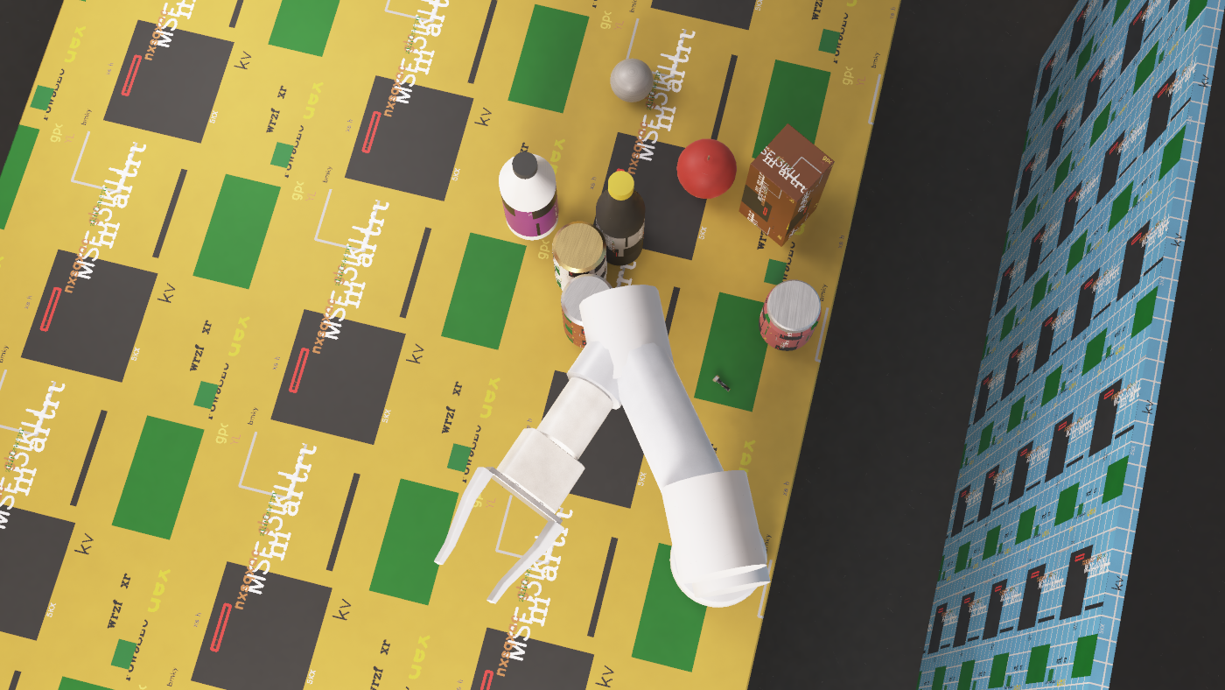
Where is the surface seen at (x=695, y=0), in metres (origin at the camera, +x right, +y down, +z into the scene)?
(0.111, -0.464, 2.137)

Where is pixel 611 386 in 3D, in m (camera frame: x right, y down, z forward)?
(-0.001, 0.044, 1.695)

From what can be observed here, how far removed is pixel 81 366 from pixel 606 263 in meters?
0.680

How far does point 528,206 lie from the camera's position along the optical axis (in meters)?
1.927

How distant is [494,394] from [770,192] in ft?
1.408

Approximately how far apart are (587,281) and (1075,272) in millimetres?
683

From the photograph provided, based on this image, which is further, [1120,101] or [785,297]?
[1120,101]

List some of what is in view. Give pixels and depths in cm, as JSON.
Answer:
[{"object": "bottle", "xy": [621, 219], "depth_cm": 189.2}, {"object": "jar", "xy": [789, 315], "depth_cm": 192.9}]

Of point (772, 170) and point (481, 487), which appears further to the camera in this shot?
point (772, 170)

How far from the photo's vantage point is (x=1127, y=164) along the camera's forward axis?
1.982 metres

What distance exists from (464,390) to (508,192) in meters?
0.265

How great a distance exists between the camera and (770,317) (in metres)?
1.935

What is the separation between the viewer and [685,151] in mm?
2026

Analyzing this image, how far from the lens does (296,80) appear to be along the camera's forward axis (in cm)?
210.9

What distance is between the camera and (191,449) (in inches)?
78.34

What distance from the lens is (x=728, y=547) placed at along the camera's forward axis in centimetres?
156.3

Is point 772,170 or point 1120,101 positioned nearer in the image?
point 772,170

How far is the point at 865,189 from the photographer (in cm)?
275.4
